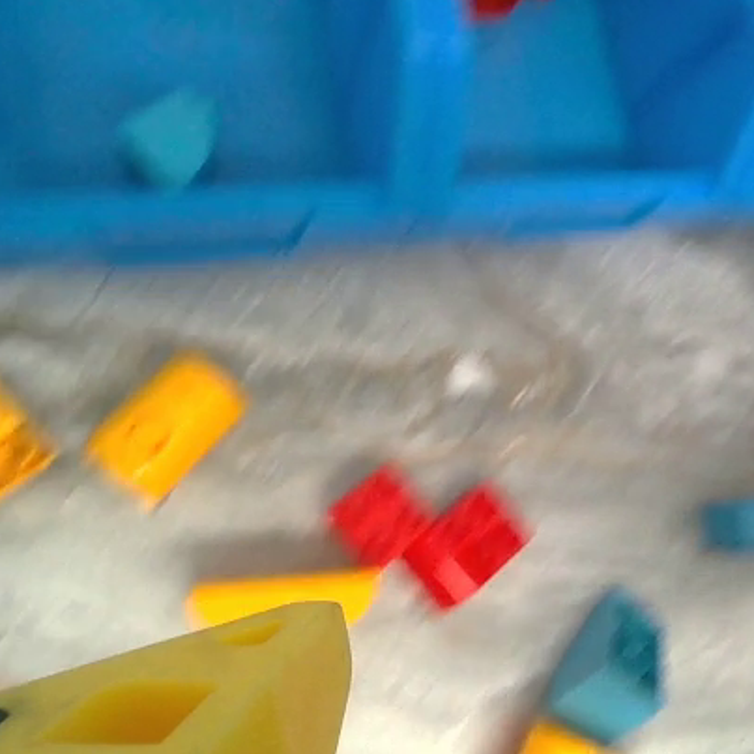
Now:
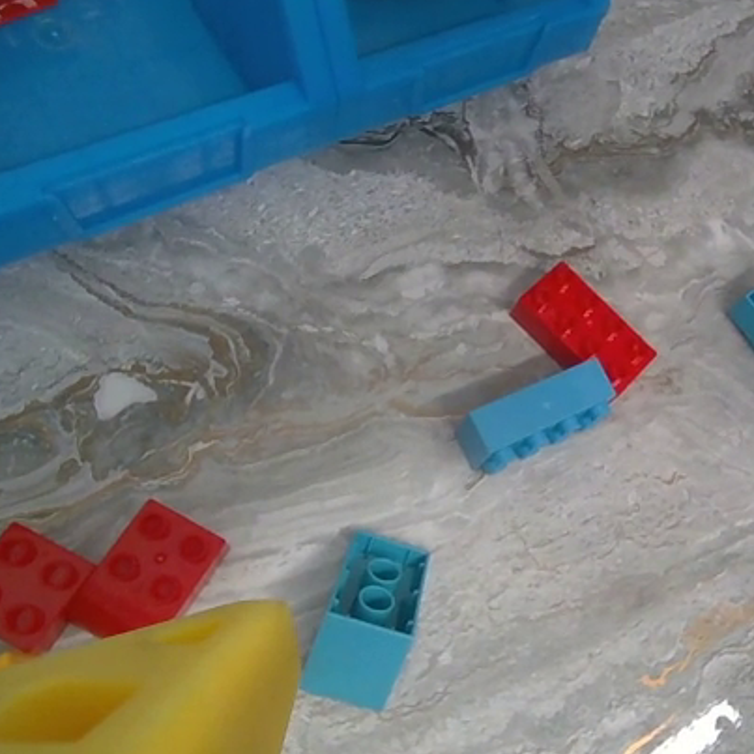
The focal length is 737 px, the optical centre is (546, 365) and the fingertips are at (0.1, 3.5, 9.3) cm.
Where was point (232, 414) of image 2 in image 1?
[546, 423]
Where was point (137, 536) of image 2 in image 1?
[470, 506]
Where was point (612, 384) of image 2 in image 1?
out of view
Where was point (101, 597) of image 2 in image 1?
[434, 550]
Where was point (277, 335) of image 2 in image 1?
[596, 369]
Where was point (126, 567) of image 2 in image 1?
[456, 530]
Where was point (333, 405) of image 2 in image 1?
[621, 445]
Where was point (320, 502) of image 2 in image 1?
[589, 524]
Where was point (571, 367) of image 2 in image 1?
out of view
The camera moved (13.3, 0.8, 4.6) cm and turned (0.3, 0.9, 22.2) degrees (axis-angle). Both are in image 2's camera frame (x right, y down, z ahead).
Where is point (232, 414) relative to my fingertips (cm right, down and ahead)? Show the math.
Match in image 1: (546, 423)
Lens distortion: small
Corrected for the turn = (546, 423) rotated by (-0.3, -0.9, -22.2) degrees = (557, 425)
Disparity in x = 557 - 232 = 325 px
Pixels from centre = 557 - 546 = 11 px
Depth = (focal length * move right - pixels from centre * move ahead) / disparity = (737 * 13.3 - 11 * 4.6) / 325 = (9802.1 - 50.6) / 325 = 9751.5 / 325 = 30.0 cm
Right of the camera = (x - centre x) * depth / focal length = (232 - 546) * 30.0 / 737 = -12.8 cm
Down from the camera = (y - centre y) * depth / focal length = (414 - 365) * 30.0 / 737 = 2.0 cm
Offset = (right, down, depth) - fingertips = (-12.8, 2.0, 30.0) - (0.1, 3.5, 9.3) = (-12.9, -1.5, 20.7) cm
Is that point where the fingertips would close? no
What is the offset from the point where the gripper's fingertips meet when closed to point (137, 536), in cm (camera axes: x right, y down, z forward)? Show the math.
Match in image 1: (470, 506)
Lens distortion: small
Corrected for the turn = (470, 506) rotated by (-0.3, -0.9, -22.2) degrees = (518, 531)
Disparity in x = 518 - 137 = 381 px
Pixels from centre = 518 - 546 = -28 px
Depth = (focal length * move right - pixels from centre * move ahead) / disparity = (737 * 13.3 - (-28) * 4.6) / 381 = (9802.1 - (-128.8)) / 381 = 9930.9 / 381 = 26.1 cm
Right of the camera = (x - centre x) * depth / focal length = (137 - 546) * 26.1 / 737 = -14.5 cm
Down from the camera = (y - centre y) * depth / focal length = (536 - 365) * 26.1 / 737 = 6.1 cm
Offset = (right, down, depth) - fingertips = (-14.5, 6.1, 26.1) - (0.1, 3.5, 9.3) = (-14.6, 2.6, 16.8) cm
Is that point where the fingertips would close? no
